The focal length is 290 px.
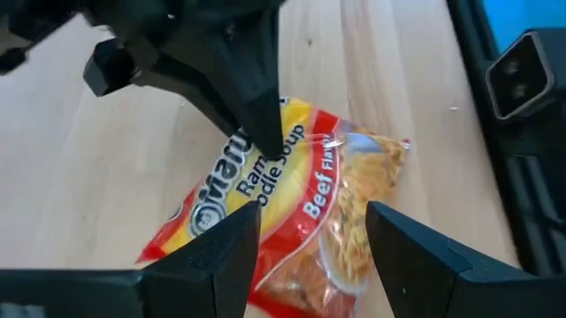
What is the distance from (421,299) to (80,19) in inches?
15.12

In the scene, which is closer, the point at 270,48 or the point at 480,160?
the point at 270,48

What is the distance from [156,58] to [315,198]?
104 millimetres

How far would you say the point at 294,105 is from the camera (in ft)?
0.552

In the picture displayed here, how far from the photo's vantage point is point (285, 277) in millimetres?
139

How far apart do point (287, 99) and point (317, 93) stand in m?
0.074

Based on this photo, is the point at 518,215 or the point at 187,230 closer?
the point at 187,230

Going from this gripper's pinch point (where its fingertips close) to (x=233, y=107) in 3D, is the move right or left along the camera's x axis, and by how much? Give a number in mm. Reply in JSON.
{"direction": "left", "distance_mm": 35}

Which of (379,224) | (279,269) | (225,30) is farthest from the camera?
(279,269)

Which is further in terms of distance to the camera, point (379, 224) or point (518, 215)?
point (518, 215)

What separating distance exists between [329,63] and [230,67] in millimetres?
145

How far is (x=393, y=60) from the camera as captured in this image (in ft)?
0.794

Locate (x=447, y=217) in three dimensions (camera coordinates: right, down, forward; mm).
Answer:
(108, 37, 190)

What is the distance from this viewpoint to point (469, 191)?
19.5 cm

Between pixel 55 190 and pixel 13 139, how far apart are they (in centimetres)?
7.2

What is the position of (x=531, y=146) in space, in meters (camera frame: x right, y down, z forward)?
(0.161, -0.010, 0.185)

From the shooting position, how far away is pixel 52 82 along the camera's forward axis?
26.7 centimetres

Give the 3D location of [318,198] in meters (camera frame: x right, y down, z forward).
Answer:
(0.018, 0.019, 0.153)

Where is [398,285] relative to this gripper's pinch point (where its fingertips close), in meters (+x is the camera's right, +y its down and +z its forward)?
(0.022, 0.016, -0.028)

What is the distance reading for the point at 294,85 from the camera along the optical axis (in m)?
0.240

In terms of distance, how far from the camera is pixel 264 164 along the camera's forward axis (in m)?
0.153

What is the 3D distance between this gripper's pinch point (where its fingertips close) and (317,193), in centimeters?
4.5

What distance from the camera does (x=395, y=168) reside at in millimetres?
177

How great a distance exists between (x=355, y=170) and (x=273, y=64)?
0.074m

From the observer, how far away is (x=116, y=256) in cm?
20.0

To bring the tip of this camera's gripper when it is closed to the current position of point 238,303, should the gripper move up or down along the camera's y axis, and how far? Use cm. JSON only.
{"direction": "down", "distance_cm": 2.0}

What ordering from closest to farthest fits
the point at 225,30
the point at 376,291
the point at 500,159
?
1. the point at 225,30
2. the point at 376,291
3. the point at 500,159
